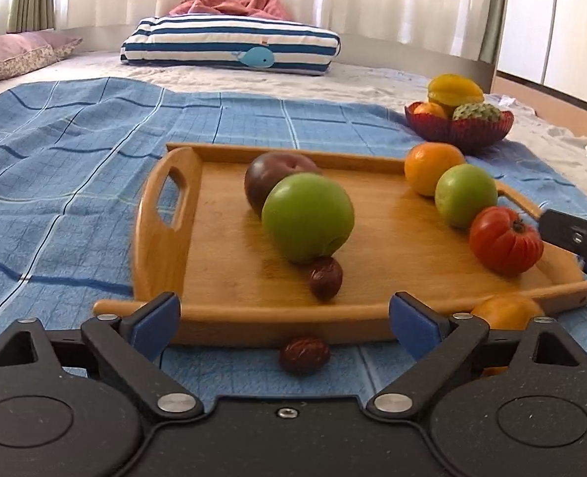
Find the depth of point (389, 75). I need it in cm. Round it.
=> 137 centimetres
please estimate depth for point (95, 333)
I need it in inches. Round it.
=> 3 inches
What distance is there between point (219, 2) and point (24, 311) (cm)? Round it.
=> 142 centimetres
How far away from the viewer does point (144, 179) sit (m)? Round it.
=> 0.33 metres
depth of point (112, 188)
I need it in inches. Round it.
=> 12 inches
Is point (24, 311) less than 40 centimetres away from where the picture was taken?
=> yes
